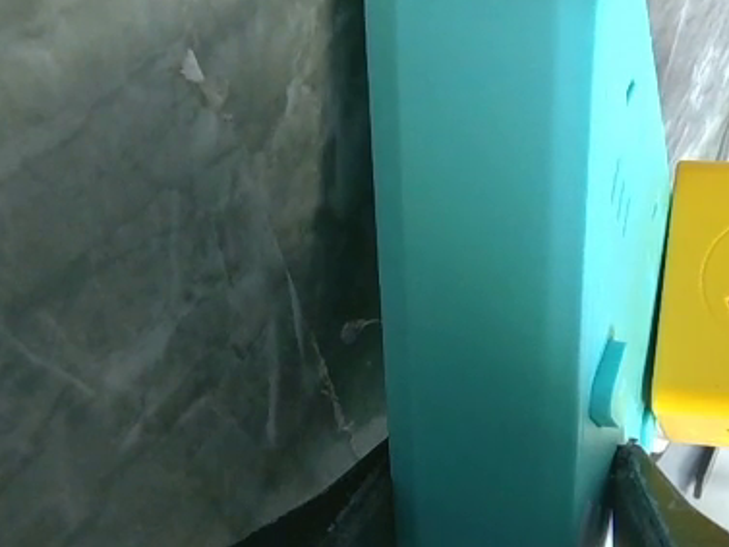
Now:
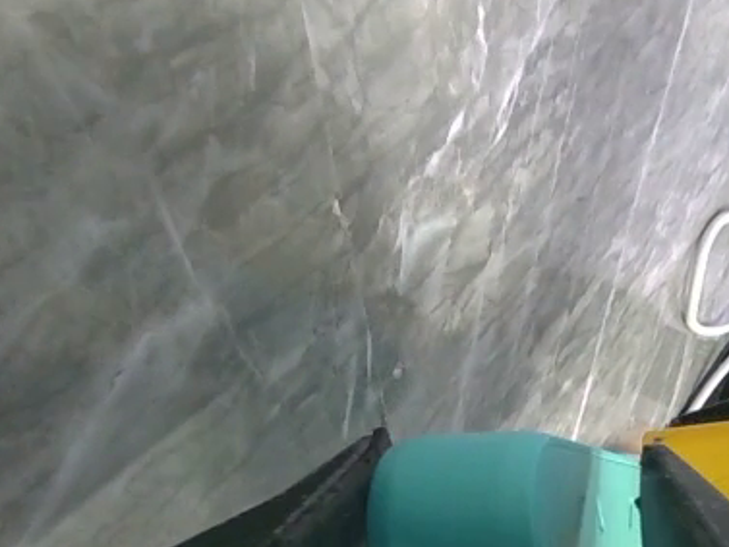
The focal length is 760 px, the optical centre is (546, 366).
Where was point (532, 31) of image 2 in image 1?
out of view
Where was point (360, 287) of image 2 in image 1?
[265, 211]
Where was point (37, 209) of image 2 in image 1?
out of view
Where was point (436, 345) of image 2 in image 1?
hidden
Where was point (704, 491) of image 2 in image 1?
on the gripper
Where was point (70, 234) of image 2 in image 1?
out of view
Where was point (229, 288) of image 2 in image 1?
out of view
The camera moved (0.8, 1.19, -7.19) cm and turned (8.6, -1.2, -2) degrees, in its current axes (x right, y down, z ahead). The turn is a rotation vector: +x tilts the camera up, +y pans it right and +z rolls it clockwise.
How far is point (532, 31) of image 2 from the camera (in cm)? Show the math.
Same point in image 1: out of view, so can't triangulate
Depth ≈ 19.6 cm
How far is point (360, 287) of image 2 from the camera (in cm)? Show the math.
Same point in image 1: (265, 211)
Lens distortion: small
Corrected for the turn = (265, 211) rotated by (-8.6, 1.2, 2) degrees = (292, 319)
Parallax in x = 292 − 360 = -68 px
Pixels from centre = 292 − 546 = -254 px
Depth = (focal length × move right − pixels from centre × move ahead) / parallax = (760 × 0.8 − (-254) × (-7.19)) / (-68) = (608 − 1826.26) / (-68) = -1218.26 / (-68) = 17.9 cm
